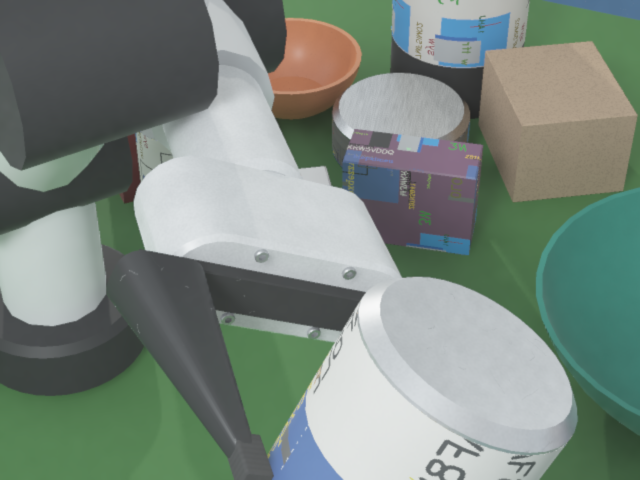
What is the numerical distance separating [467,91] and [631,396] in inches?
10.16

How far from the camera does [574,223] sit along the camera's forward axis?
2.192ft

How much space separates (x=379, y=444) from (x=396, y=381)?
18mm

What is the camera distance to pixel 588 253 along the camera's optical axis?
0.68 m

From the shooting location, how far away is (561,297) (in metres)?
0.66

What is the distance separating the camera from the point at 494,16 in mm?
791

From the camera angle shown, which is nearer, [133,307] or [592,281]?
[133,307]

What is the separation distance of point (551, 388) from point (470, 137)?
49.5 centimetres

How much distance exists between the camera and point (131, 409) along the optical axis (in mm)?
644

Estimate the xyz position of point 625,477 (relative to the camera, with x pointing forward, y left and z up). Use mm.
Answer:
(610, -146, -113)

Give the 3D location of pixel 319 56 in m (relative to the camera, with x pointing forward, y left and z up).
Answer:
(0.867, 0.000, 0.124)

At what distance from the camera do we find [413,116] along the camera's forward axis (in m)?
0.78

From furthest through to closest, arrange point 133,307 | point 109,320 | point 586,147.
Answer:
1. point 586,147
2. point 109,320
3. point 133,307

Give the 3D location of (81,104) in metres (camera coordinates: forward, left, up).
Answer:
(0.438, 0.082, 0.046)

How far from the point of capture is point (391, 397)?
1.039 ft

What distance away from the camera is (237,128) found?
1.550 ft

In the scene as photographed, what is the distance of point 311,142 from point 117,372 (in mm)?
231

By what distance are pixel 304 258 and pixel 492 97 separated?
39.2cm

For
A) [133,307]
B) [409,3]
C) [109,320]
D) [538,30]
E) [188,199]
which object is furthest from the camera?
[538,30]

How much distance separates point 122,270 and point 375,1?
1.967 ft

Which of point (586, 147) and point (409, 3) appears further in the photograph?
point (409, 3)

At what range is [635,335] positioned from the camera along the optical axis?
26.64 inches
